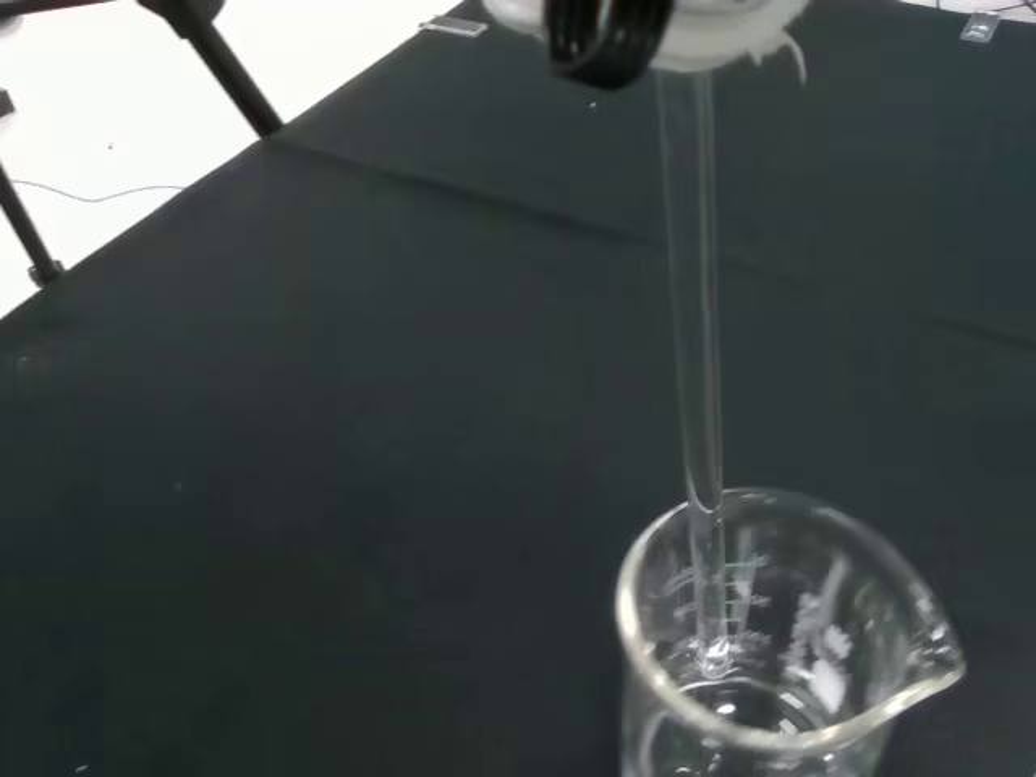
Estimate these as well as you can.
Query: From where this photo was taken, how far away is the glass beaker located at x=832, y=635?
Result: 26cm
